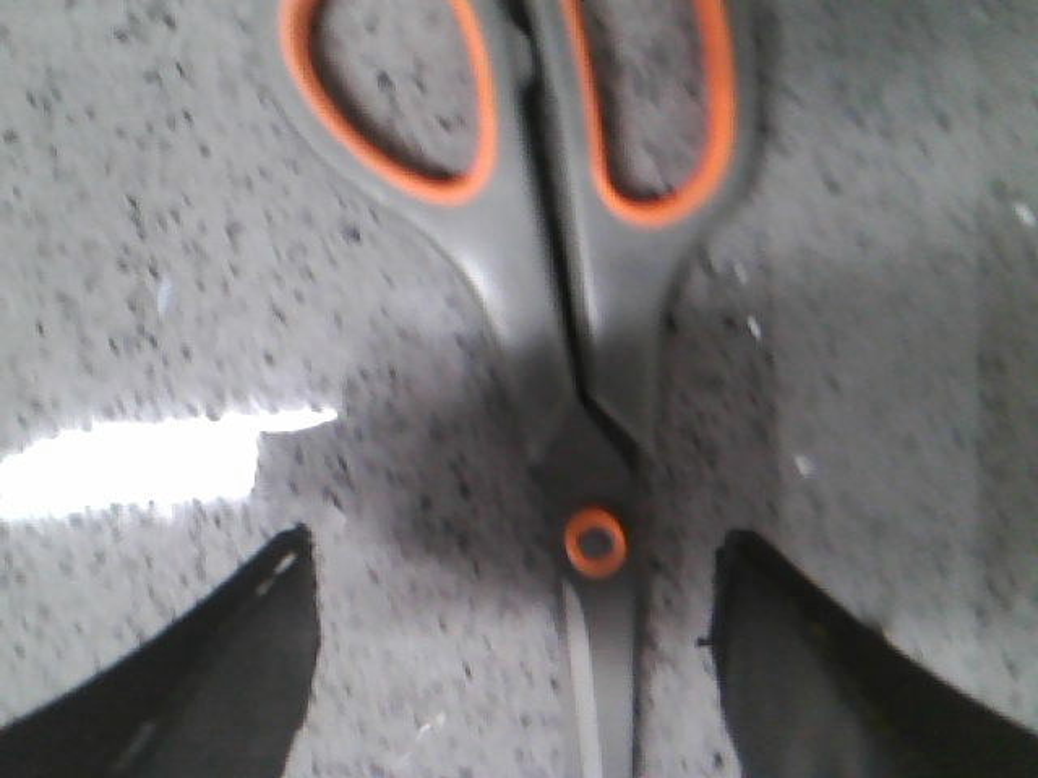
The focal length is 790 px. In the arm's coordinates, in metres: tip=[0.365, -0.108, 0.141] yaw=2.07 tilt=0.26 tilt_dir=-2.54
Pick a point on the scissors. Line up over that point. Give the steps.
Scissors: pixel (574, 308)
Spot straight below the gripper: (532, 522)
Error right in the picture ≈ 0.009 m
Error up in the picture ≈ 0.041 m
Picture right, in the arm's axes = (cos(yaw), sin(yaw)) = (cos(2.07), sin(2.07)) = (-0.479, 0.878)
Picture up, in the arm's axes = (-sin(yaw), cos(yaw)) = (-0.878, -0.479)
Move = error right * picture right + error up * picture up = 0.009 * (-0.479, 0.878) + 0.041 * (-0.878, -0.479) = (-0.040, -0.012) m
Goal = tip + move = (0.365, -0.108) + (-0.040, -0.012) = (0.325, -0.120) m
Length of the move = sqrt((-0.040)^2 + (-0.012)^2) = 0.042 m
Lined up to begin with (within 0.02 m)? 0.042 >= 0.02, so no
